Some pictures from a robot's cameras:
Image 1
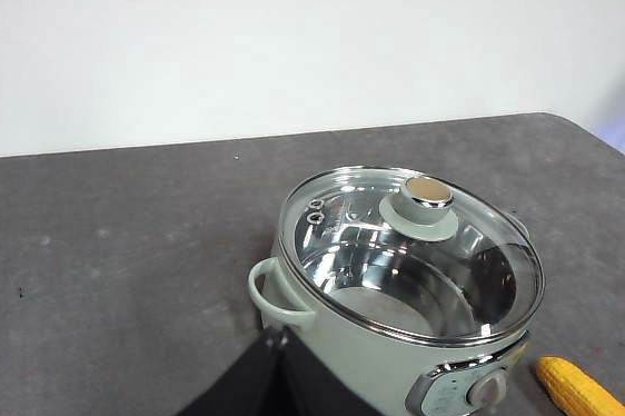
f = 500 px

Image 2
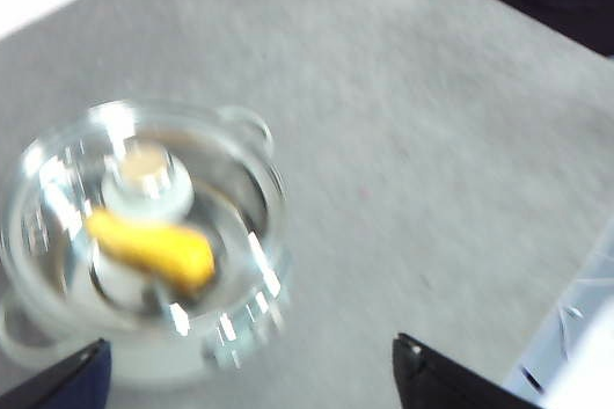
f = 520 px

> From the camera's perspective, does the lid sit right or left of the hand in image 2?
Left.
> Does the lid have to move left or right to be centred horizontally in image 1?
Left.
